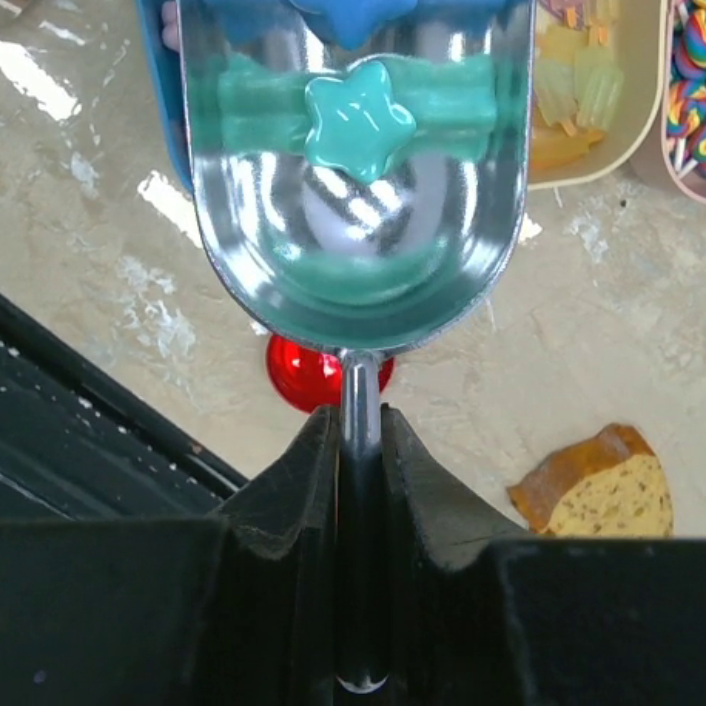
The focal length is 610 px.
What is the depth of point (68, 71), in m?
0.257
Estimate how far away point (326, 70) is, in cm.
10.9
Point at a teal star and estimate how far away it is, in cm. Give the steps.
Pixel: (363, 127)
Edge pixels: (326, 77), (381, 174)
Size in the image = √((381 − 326)² + (174 − 77)²) = 112 px
True size ≈ 1.9 cm
Depth = focal length × true size / size in the image = 610 × 1.9 / 112 = 10.3 cm
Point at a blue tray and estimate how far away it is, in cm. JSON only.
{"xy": [167, 73], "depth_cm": 23.7}
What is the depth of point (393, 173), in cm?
11.2
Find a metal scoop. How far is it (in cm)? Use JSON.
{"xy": [349, 267], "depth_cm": 11.5}
